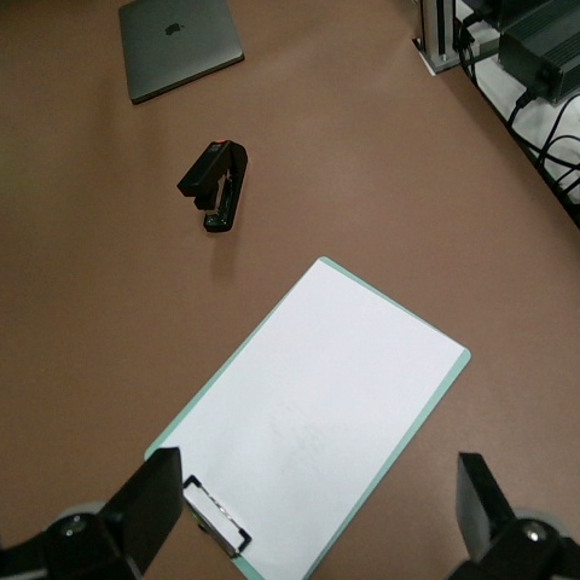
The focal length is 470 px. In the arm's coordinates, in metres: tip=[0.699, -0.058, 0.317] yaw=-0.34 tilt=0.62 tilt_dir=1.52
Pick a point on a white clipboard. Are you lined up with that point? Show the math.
White clipboard: at (317, 423)
Where the gripper would land, going straight down: (407, 504)
Offset right in the picture ≈ -0.090 m
Offset up in the picture ≈ 0.081 m
Picture right, in the arm's axes = (cos(yaw), sin(yaw)) = (cos(-0.34), sin(-0.34)) = (0.943, -0.333)
Picture up, in the arm's axes = (-sin(yaw), cos(yaw)) = (0.333, 0.943)
Move = offset right × picture right + offset up × picture up = -0.090 × (0.943, -0.333) + 0.081 × (0.333, 0.943) = (-0.058, 0.106) m
New position = tip + move = (0.699, -0.058) + (-0.058, 0.106) = (0.641, 0.048) m
Length of the move = √((-0.058)² + 0.106²) = 0.121 m
Lined up (within 0.02 m)? 0.121 ≥ 0.02, so no
